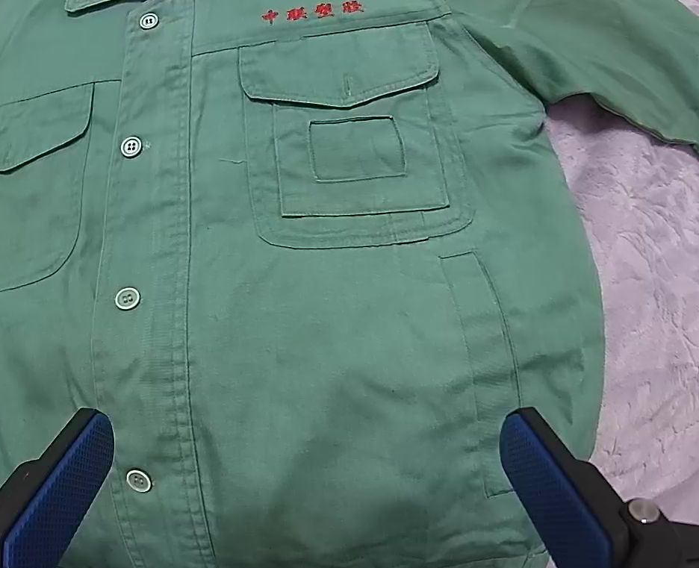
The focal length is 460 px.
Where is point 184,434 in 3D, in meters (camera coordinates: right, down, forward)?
(-0.086, 0.080, 0.223)

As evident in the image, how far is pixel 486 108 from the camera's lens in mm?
277

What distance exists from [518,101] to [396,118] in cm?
8.5

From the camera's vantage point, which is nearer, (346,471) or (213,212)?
(346,471)

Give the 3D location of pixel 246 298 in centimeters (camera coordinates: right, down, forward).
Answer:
(-5.6, 0.8, 24.6)

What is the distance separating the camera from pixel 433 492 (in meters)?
0.23

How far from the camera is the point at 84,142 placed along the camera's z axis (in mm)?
273

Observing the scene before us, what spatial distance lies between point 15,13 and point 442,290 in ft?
1.43

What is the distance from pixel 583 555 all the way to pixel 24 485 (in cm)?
11.2

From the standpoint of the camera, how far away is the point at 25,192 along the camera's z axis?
263mm

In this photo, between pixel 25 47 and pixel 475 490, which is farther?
pixel 25 47

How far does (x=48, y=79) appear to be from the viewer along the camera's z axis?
27.9 cm

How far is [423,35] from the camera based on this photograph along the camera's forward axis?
0.28 meters

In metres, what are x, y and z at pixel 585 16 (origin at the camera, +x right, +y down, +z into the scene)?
(0.199, -0.215, 0.293)

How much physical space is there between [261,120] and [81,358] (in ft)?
0.60

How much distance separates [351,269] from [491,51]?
0.594ft

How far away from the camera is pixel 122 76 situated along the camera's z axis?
0.28 metres

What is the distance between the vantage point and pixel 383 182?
0.27 metres

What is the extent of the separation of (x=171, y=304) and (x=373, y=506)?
15.7 cm

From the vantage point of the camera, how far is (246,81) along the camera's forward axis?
0.925 ft
